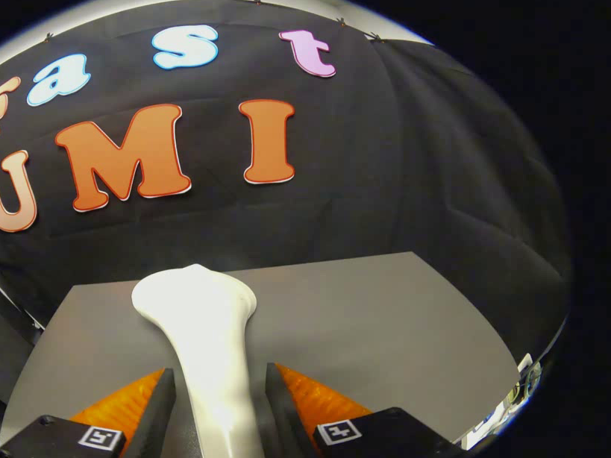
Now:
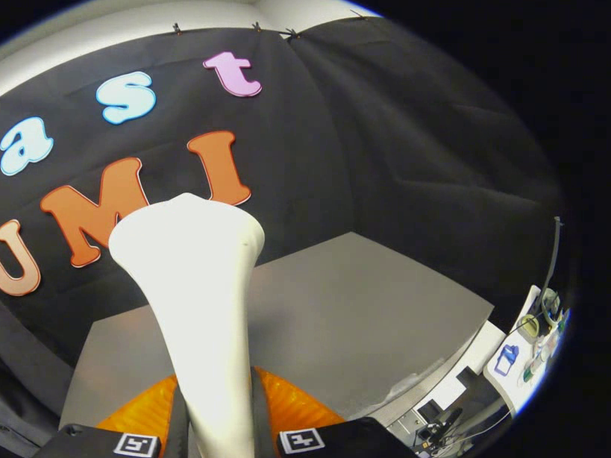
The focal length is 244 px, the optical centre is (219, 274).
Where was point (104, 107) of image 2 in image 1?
[156, 52]
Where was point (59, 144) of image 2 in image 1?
[95, 80]
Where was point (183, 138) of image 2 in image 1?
[237, 98]
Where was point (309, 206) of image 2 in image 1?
[349, 206]
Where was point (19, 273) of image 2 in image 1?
[15, 207]
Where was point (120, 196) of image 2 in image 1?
[147, 142]
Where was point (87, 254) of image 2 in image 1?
[93, 199]
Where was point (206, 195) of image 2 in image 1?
[244, 164]
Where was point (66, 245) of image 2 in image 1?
[72, 185]
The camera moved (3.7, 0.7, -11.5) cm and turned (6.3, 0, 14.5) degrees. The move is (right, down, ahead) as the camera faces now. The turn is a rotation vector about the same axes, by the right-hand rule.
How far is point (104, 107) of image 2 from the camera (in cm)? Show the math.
In image 1: (156, 52)
Lens distortion: too large to triangulate
Depth: about 57.9 cm
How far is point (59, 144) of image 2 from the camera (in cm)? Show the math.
In image 1: (95, 80)
Lens distortion: too large to triangulate
Depth: about 58.7 cm
